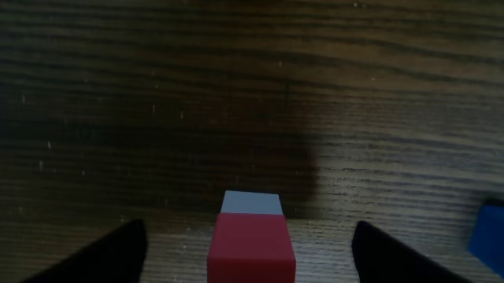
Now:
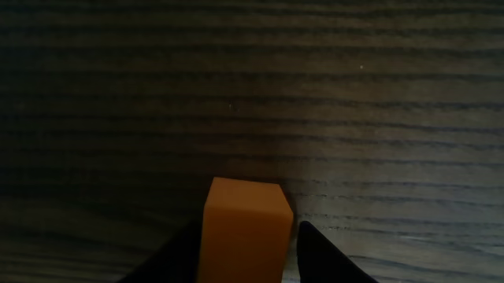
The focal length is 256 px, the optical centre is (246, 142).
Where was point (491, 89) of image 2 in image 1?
out of view
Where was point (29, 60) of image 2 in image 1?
out of view
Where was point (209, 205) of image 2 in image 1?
moved
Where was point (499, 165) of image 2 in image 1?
out of view
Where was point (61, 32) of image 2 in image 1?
out of view
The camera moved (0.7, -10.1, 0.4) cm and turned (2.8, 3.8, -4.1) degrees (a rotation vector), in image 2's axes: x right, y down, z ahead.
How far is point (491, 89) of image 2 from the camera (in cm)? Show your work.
Match in image 1: out of view, so can't triangulate
Estimated depth ≈ 10.2 cm
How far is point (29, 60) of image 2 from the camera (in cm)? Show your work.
Match in image 1: out of view, so can't triangulate
Estimated depth ≈ 9.4 cm
